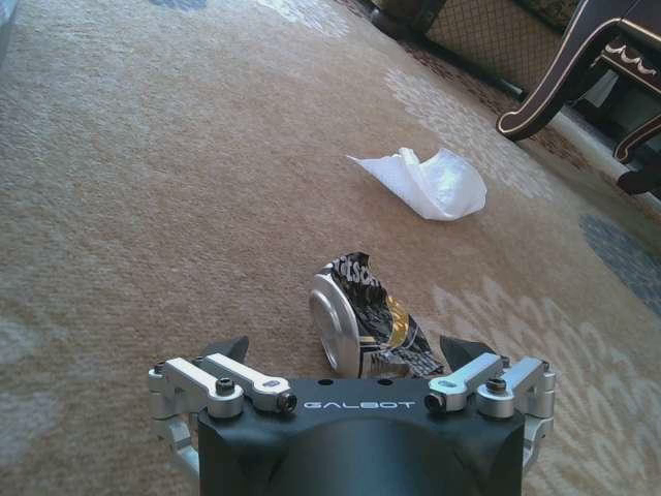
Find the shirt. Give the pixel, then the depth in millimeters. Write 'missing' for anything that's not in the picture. missing
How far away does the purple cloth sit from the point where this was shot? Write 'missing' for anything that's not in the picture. missing
Estimate how far from the lens the tissue is. Write 'missing' for anything that's not in the picture. 494mm
